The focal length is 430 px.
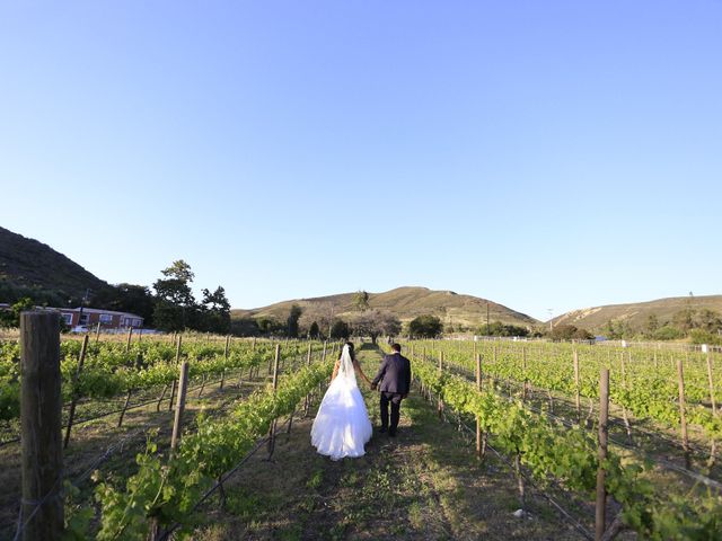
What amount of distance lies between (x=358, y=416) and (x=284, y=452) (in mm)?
1467

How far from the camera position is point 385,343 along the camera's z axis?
5003 centimetres

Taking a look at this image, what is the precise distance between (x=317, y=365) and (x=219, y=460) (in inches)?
381

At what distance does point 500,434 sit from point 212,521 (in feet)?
11.8

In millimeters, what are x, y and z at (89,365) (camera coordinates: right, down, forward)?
(-6477, 2276, 10156)

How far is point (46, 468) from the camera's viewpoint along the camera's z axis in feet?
6.88

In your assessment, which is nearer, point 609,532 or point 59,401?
point 59,401

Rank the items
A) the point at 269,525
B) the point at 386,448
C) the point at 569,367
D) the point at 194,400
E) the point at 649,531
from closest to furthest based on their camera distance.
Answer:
the point at 649,531 → the point at 269,525 → the point at 386,448 → the point at 194,400 → the point at 569,367

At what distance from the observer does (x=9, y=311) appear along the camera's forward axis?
28.0m

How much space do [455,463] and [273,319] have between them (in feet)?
236

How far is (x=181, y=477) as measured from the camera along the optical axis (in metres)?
3.38

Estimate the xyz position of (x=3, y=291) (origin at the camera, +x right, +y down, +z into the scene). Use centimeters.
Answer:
(-3606, 211, 4297)

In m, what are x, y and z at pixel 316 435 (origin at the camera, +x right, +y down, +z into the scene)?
(-0.76, 2.81, 7.25)

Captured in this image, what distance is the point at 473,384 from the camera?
8.49 metres

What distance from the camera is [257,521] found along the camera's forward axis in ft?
15.4

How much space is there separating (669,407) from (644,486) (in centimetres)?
687

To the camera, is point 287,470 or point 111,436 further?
point 111,436

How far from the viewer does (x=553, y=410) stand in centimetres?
1259

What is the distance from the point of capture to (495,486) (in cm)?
600

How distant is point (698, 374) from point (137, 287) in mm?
71517

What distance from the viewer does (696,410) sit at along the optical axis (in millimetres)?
8086

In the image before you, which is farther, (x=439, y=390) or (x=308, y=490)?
(x=439, y=390)

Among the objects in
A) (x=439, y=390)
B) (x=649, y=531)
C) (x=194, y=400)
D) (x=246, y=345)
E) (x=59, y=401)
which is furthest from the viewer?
(x=246, y=345)
